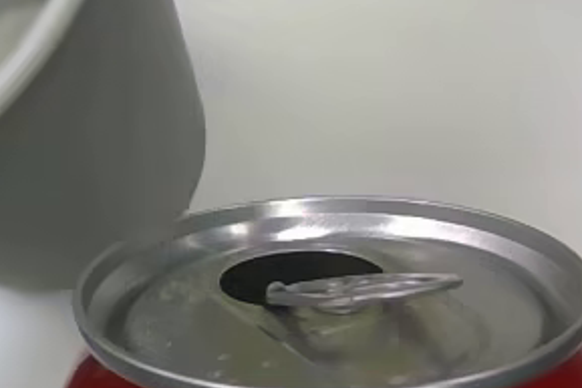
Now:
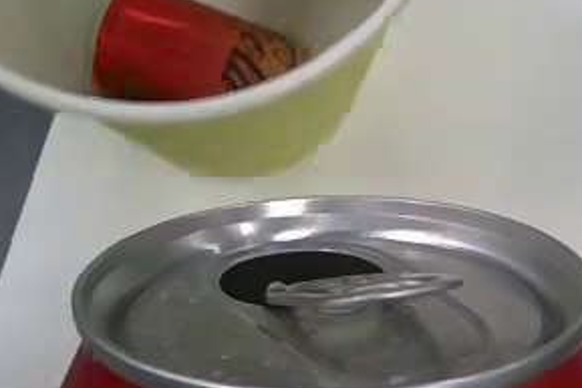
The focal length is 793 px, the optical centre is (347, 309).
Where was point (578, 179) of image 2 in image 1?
out of view
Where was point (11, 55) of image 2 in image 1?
out of view
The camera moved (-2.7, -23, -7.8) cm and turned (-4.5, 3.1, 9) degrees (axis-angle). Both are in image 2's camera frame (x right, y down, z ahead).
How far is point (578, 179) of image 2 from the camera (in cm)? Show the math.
Same point in image 1: out of view, so can't triangulate
Estimated depth ≈ 49.6 cm
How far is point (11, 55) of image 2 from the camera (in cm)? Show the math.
Same point in image 1: out of view, so can't triangulate
Estimated depth ≈ 32.0 cm
